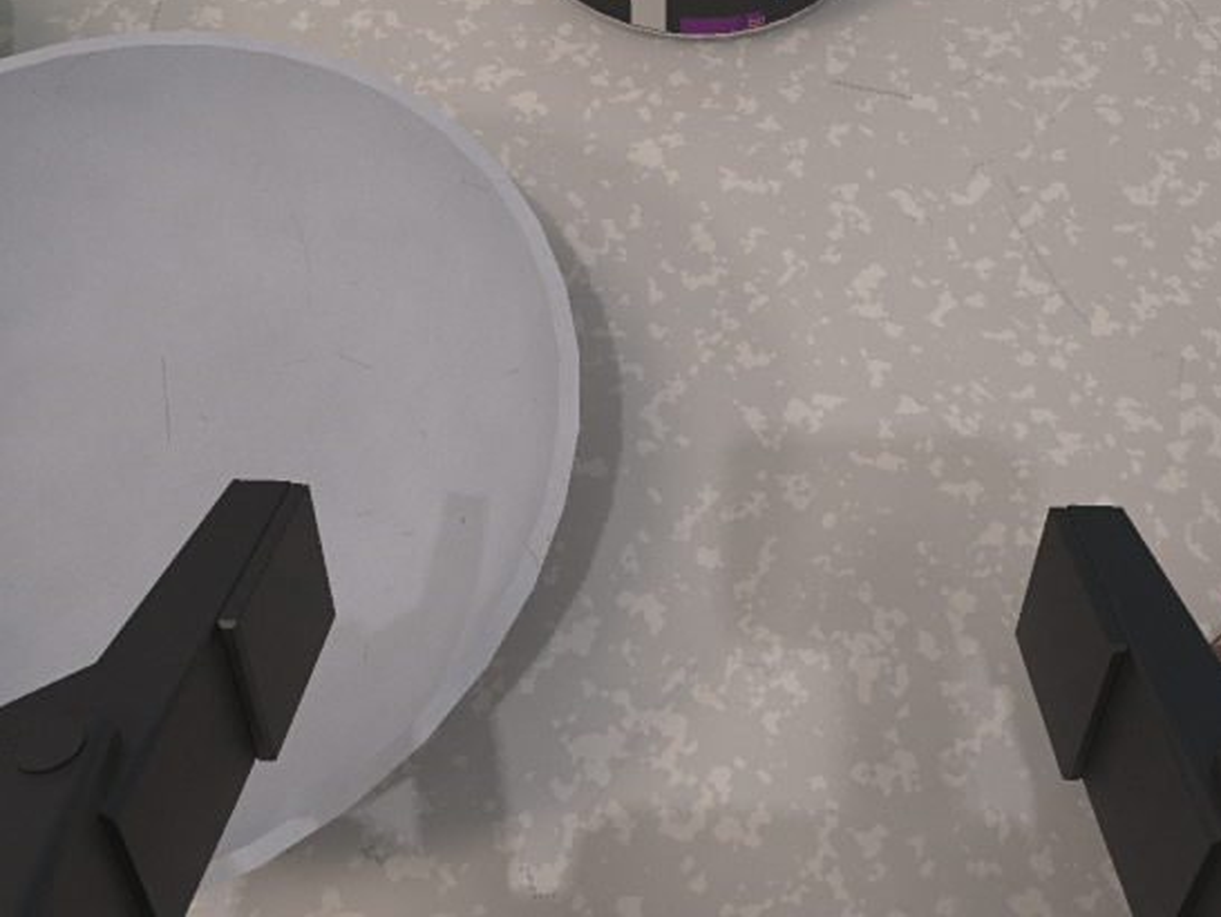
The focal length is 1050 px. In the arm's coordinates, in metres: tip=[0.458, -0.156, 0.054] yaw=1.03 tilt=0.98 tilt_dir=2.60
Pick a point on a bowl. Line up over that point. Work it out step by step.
Bowl: at (273, 345)
Going straight down, the gripper lands at: (675, 665)
Gap right in the image ≈ -0.078 m
Gap up in the image ≈ 0.057 m
Image right, in the arm's axes = (cos(yaw), sin(yaw)) = (cos(1.03), sin(1.03)) = (0.515, 0.857)
Image up, in the arm's axes = (-sin(yaw), cos(yaw)) = (-0.857, 0.515)
Move = gap right × image right + gap up × image up = -0.078 × (0.515, 0.857) + 0.057 × (-0.857, 0.515) = (-0.089, -0.037) m
New position = tip + move = (0.458, -0.156) + (-0.089, -0.037) = (0.369, -0.193) m
Distance to move = √((-0.089)² + (-0.037)²) = 0.096 m
Lined up before moving (within 0.02 m)? 0.096 ≥ 0.02, so no
